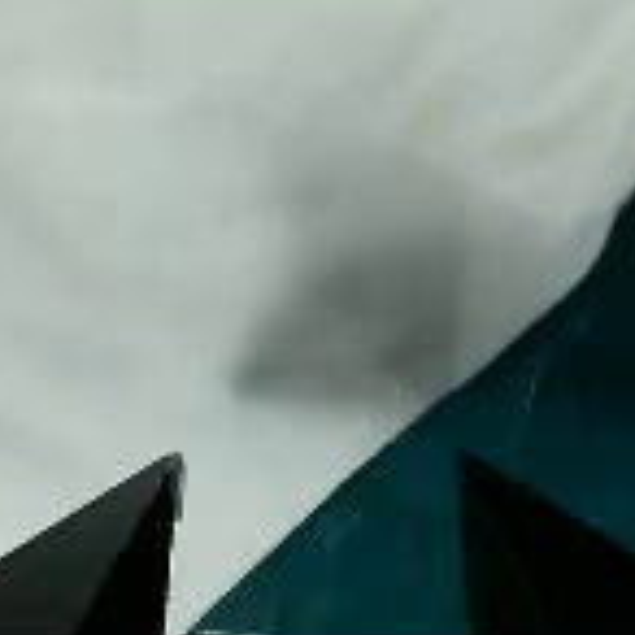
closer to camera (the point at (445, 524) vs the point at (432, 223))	the point at (432, 223)
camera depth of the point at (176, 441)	0.177 metres
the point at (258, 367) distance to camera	0.160 metres
